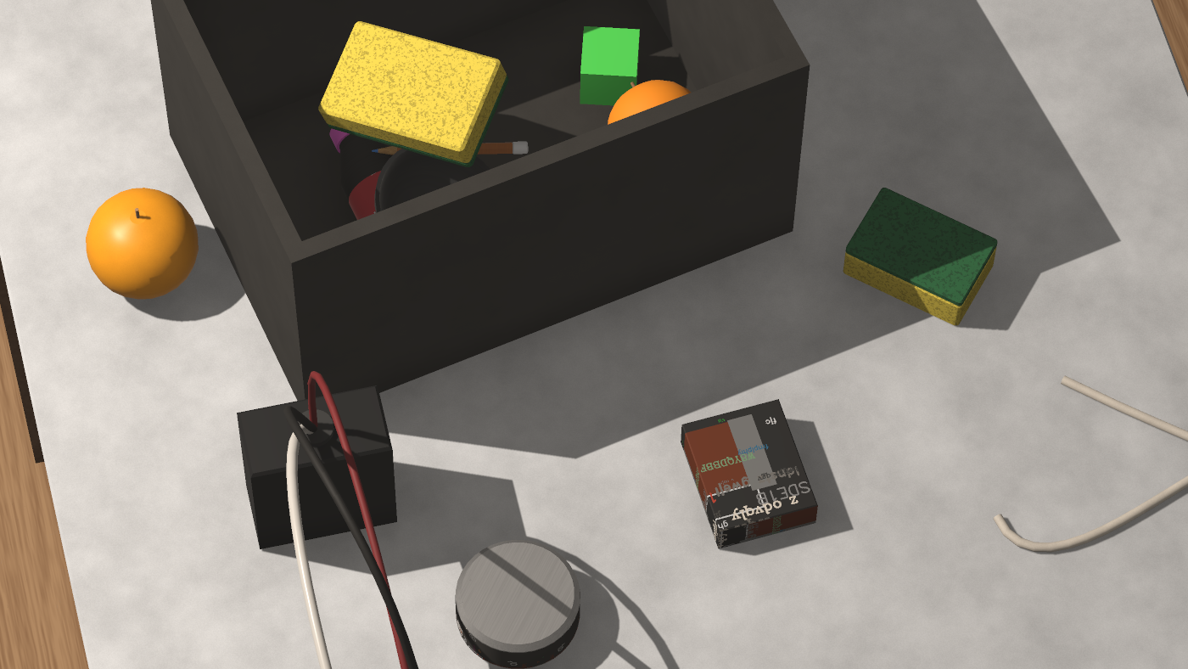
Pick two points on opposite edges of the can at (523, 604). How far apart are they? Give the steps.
Physical size: about 8.4 cm
Edges: (456, 604), (579, 604)
Size in the image = 579 - 456 = 123 px
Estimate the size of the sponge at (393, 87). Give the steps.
Physical size: about 11.8 cm
Edges: (334, 70), (492, 116)
Size in the image = sqrt((492 - 334)^2 + (116 - 70)^2) = 165 px
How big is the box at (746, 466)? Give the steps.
Physical size: about 9.2 cm
Edges: (727, 412), (770, 534)
Size in the image = sqrt((770 - 727)^2 + (534 - 412)^2) = 129 px
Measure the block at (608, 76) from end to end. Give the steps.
Physical size: about 5.6 cm
Edges: (607, 104), (611, 28)
Size in the image = sqrt((611 - 607)^2 + (104 - 28)^2) = 76 px
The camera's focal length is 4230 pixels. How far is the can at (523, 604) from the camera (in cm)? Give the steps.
Distance from the camera = focal length * physical size / size in the image = 4230 * 8.4 / 123 = 288.9 cm
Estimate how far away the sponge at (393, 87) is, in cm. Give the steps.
Distance from the camera = focal length * physical size / size in the image = 4230 * 11.8 / 165 = 302.5 cm
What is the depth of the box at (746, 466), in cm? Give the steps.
Distance from the camera = focal length * physical size / size in the image = 4230 * 9.2 / 129 = 301.7 cm
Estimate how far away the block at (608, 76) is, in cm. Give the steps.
Distance from the camera = focal length * physical size / size in the image = 4230 * 5.6 / 76 = 311.7 cm
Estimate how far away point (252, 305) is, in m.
3.018
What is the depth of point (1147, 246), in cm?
305.5
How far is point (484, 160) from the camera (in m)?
3.081
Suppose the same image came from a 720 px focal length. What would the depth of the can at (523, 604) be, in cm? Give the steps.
Distance from the camera = focal length * physical size / size in the image = 720 * 8.4 / 123 = 49.2 cm
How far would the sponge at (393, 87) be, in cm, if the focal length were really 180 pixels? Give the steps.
Distance from the camera = focal length * physical size / size in the image = 180 * 11.8 / 165 = 12.9 cm
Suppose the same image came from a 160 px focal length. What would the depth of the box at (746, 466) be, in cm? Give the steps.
Distance from the camera = focal length * physical size / size in the image = 160 * 9.2 / 129 = 11.4 cm
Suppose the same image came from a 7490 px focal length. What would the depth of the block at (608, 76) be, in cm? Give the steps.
Distance from the camera = focal length * physical size / size in the image = 7490 * 5.6 / 76 = 551.9 cm
